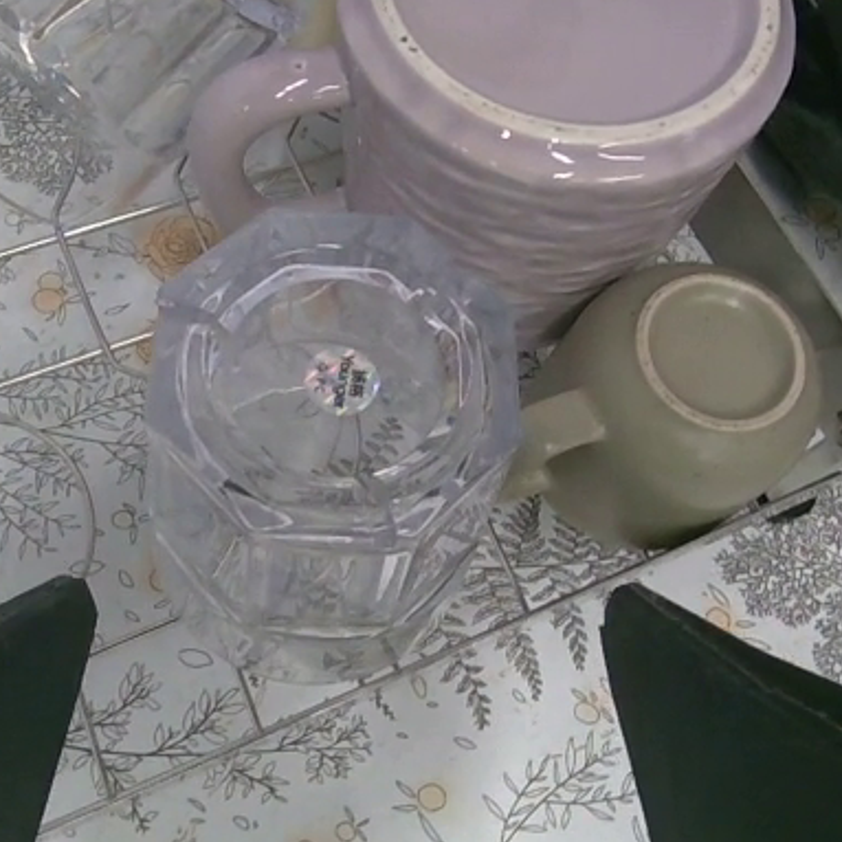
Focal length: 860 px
camera range to the cup @ (673,403) (centimeters) ... 18.8
the cup @ (673,403) width estimate (centimeters) ... 6.1
